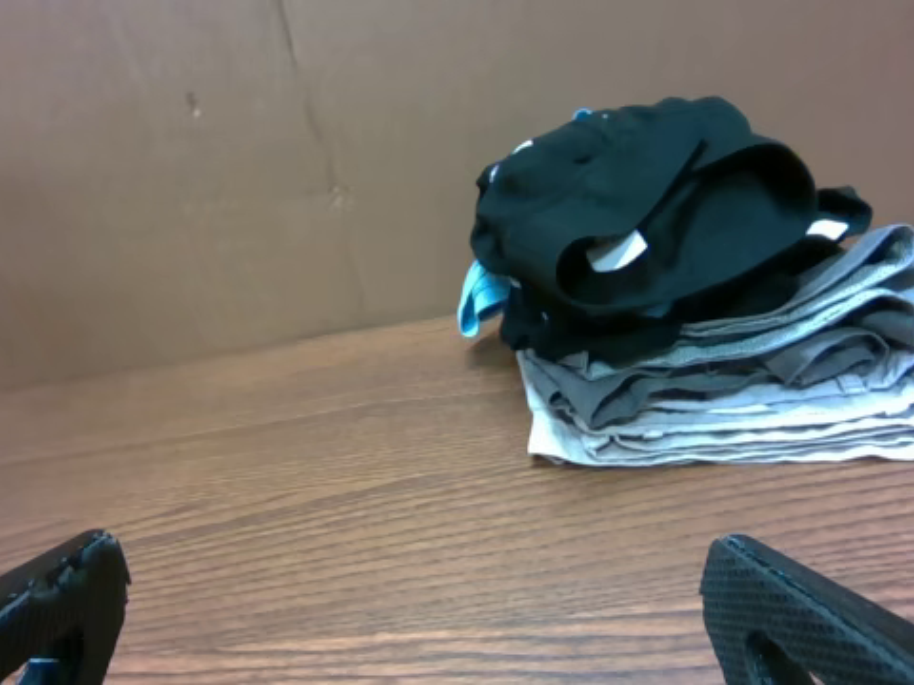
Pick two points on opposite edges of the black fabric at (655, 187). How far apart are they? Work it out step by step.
Real size ≈ 14.6 cm
Edge pixels: (627, 109), (703, 318)
Size in the image = √((703 - 627)² + (318 - 109)²) = 222 px
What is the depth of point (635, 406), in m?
0.37
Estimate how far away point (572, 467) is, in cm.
39.0
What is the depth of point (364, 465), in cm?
43.7
